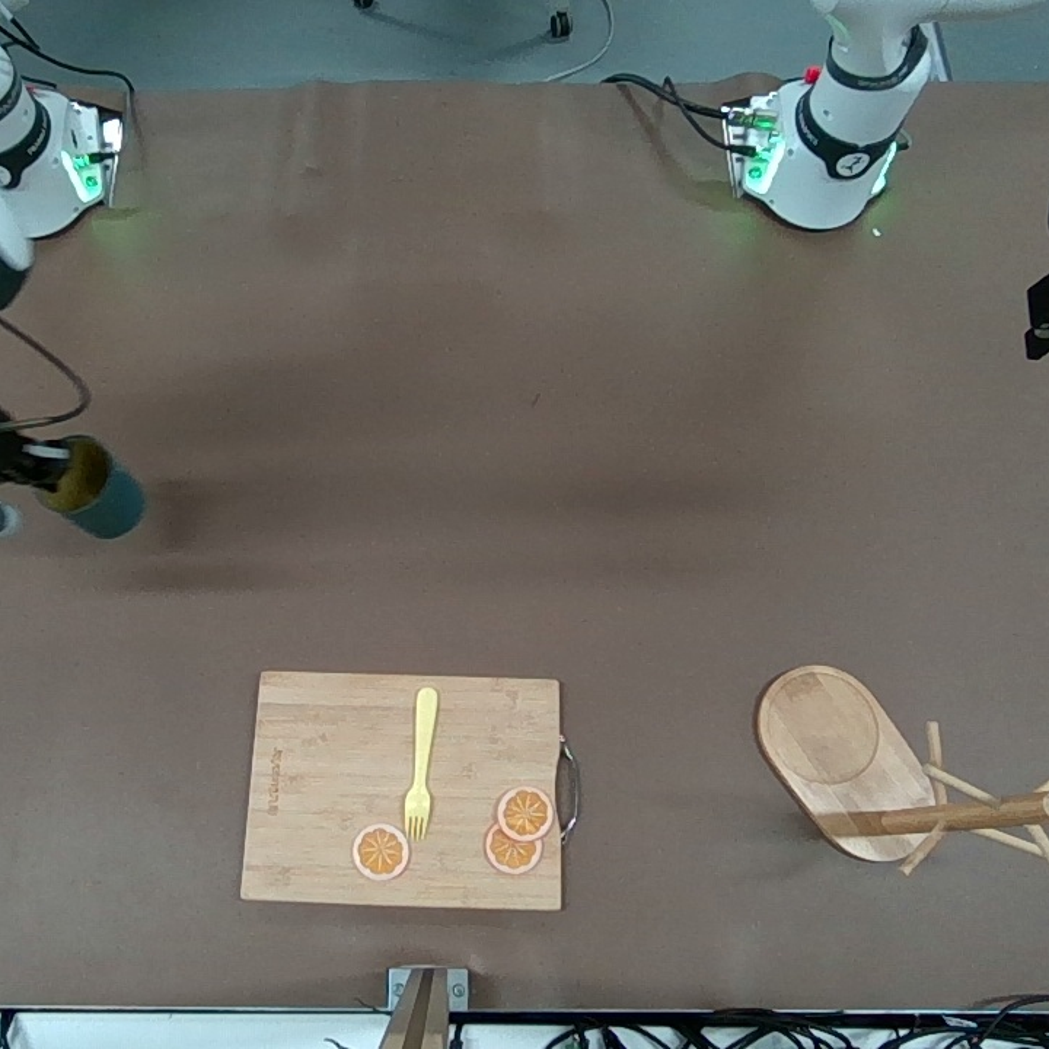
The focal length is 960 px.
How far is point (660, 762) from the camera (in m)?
1.04
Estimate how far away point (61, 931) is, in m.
0.99
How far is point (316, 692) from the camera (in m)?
1.05
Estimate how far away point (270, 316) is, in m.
1.25
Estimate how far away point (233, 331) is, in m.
1.24
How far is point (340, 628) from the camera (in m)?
1.10
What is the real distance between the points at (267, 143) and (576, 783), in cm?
95.2
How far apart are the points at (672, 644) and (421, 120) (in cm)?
79.8
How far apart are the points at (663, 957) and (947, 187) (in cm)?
106.3
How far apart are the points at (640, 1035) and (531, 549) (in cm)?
51.5
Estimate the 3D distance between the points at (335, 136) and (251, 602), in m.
0.67
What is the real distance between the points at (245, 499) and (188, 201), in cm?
45.1
